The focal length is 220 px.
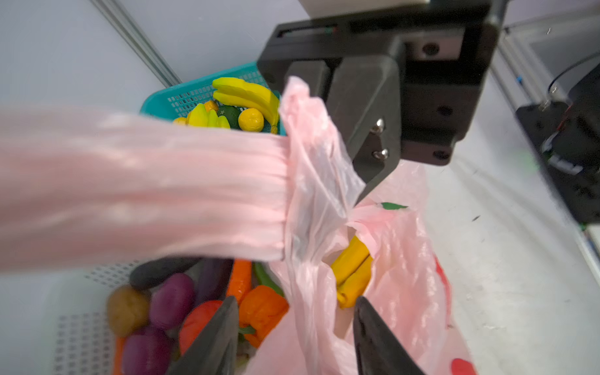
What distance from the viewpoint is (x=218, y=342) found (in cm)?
7.2

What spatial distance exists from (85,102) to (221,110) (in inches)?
9.52

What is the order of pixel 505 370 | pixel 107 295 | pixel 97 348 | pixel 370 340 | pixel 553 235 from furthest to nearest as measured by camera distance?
pixel 107 295 > pixel 97 348 > pixel 553 235 > pixel 505 370 > pixel 370 340

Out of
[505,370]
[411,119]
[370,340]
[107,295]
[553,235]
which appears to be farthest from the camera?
[107,295]

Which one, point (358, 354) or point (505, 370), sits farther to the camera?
point (505, 370)

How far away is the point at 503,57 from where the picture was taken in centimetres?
45.1

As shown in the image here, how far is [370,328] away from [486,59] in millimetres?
96

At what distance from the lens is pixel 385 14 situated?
0.088 meters

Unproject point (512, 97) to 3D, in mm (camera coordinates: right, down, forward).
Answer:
(391, -155, 407)

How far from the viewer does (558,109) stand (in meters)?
0.368

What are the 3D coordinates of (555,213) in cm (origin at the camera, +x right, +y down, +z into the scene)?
(35.8, 3.3, 31.4)

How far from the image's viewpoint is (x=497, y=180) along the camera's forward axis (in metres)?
0.350

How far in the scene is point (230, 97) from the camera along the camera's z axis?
491 millimetres

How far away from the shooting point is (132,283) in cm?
36.1

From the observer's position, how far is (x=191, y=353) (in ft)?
0.215

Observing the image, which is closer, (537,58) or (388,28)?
(388,28)

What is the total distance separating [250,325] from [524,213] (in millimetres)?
410

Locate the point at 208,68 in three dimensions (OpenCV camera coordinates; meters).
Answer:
(-0.238, -0.287, 0.564)

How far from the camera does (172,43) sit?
512 millimetres

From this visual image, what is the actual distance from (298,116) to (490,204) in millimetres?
396

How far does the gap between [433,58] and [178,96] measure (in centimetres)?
58.0

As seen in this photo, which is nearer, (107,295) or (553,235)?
(553,235)

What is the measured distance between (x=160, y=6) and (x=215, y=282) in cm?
52.2
